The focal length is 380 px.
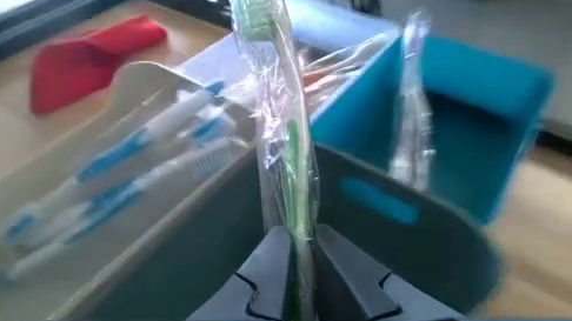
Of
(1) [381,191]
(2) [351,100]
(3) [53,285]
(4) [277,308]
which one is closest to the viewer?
(4) [277,308]

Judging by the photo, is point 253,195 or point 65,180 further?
point 65,180

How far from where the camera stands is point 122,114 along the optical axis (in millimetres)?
298

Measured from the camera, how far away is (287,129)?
0.385 ft

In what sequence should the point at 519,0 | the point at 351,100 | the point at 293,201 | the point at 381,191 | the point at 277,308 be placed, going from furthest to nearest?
the point at 519,0 > the point at 351,100 > the point at 381,191 > the point at 293,201 > the point at 277,308

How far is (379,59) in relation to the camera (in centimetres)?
31.9

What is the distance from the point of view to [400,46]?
1.107 ft

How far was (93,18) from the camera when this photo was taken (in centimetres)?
51.0

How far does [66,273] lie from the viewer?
24.4cm

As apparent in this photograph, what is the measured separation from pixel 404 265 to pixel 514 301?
8.1 centimetres

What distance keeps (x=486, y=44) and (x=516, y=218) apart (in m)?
2.332

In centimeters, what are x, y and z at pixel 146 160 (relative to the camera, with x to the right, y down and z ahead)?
(-9.3, 0.0, 25.0)

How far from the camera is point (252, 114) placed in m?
0.248

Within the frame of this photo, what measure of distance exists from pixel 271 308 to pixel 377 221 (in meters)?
0.180

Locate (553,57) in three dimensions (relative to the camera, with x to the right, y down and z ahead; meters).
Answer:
(1.487, -0.575, 2.192)

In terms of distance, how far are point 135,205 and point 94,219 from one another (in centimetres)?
2.9

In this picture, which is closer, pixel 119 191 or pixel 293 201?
pixel 293 201

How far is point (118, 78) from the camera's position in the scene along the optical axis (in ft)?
0.949

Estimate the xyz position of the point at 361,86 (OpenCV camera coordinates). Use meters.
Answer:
(0.060, -0.058, 0.307)

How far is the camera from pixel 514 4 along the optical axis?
2.617 m

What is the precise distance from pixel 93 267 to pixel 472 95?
1.109ft

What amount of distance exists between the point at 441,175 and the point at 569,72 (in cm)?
228.8

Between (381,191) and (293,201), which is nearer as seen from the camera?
(293,201)
